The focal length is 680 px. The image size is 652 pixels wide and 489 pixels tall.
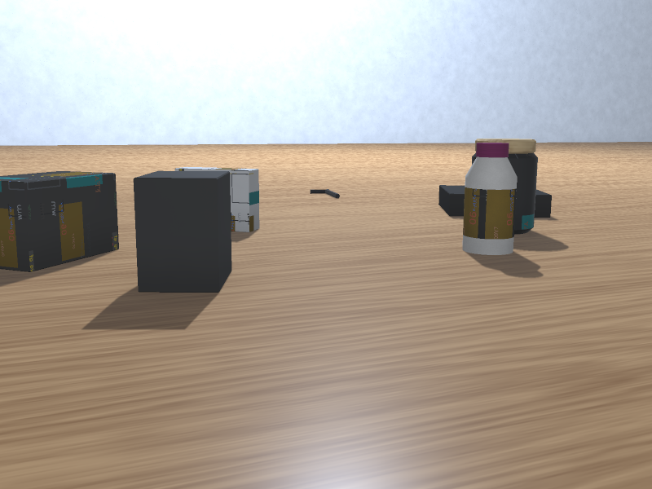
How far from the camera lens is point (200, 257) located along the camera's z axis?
485 millimetres

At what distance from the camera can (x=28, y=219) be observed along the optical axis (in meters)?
0.547

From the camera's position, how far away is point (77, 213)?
59.8 cm

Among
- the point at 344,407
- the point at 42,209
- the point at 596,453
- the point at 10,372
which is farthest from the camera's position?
the point at 42,209

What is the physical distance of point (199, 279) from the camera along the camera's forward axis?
0.488 metres

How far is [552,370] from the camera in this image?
1.111 feet

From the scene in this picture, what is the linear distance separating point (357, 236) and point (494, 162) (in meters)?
0.176

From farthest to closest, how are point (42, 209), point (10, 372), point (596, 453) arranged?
point (42, 209) > point (10, 372) > point (596, 453)

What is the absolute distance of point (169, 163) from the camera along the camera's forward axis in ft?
6.785

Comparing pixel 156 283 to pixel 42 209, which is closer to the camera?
pixel 156 283

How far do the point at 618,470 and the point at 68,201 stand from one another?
1.608ft

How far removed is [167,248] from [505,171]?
32.3 centimetres

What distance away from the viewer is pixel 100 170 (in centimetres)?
173.3

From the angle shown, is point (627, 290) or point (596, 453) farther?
point (627, 290)

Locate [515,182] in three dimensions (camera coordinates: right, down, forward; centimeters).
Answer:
(17.8, -5.8, 63.7)

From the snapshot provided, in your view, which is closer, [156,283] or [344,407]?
[344,407]

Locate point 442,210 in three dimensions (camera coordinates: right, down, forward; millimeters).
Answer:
(166, -48, 967)

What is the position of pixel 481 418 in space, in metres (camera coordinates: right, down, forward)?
(0.065, 0.072, 0.283)

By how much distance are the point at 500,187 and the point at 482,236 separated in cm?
4.8

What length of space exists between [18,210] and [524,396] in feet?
1.393

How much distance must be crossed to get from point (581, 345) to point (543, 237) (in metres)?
0.381

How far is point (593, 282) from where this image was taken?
1.738 feet

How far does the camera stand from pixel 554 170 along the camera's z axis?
183.9 cm
